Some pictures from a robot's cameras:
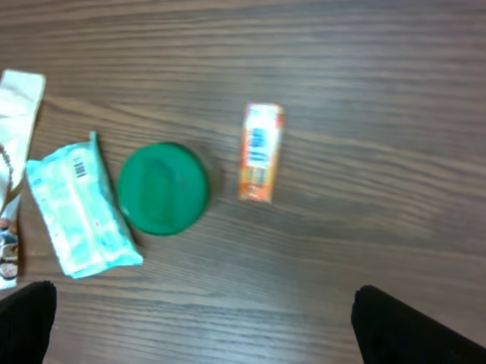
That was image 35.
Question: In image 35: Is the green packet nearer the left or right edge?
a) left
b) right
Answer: a) left

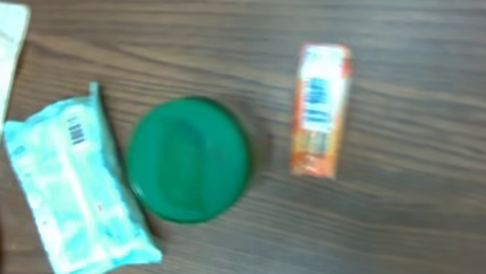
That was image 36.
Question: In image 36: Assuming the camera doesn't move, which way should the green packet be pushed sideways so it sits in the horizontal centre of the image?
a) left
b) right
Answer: b) right

